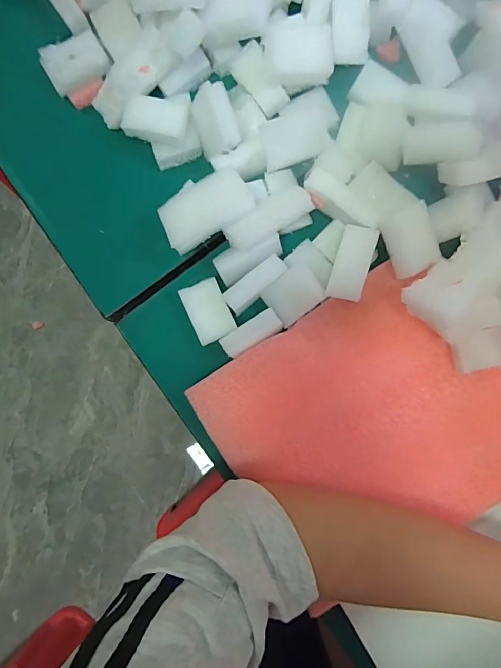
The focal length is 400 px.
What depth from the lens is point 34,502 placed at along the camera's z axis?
1.045 m

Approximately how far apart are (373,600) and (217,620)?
0.313 ft

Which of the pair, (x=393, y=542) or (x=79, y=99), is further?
(x=79, y=99)

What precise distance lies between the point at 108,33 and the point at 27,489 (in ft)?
3.559

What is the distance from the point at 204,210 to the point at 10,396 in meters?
1.052

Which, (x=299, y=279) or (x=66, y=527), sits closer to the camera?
(x=299, y=279)

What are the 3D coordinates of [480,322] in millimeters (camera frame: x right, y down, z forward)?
(141, -7, 247)

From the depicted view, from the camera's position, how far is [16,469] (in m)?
1.056

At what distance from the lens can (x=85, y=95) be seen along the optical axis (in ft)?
1.014

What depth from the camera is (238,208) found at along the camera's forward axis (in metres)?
0.276

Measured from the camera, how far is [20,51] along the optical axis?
31.5 cm

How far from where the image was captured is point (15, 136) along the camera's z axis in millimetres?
316

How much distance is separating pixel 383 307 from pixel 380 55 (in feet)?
0.642

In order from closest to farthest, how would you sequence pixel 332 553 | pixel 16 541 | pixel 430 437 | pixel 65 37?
pixel 332 553, pixel 430 437, pixel 65 37, pixel 16 541

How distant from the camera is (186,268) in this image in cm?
31.2

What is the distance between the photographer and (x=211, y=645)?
18.5cm

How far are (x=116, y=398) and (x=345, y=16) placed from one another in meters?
0.959

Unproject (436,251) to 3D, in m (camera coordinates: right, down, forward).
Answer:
(0.121, -0.054, 0.263)

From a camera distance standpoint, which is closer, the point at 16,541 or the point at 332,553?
the point at 332,553

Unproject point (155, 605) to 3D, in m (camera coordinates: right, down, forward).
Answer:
(-0.044, 0.126, 0.188)

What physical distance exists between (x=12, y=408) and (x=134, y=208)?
0.950 m

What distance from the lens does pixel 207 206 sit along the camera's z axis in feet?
0.916

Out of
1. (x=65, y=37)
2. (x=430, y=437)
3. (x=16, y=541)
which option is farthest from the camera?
(x=16, y=541)
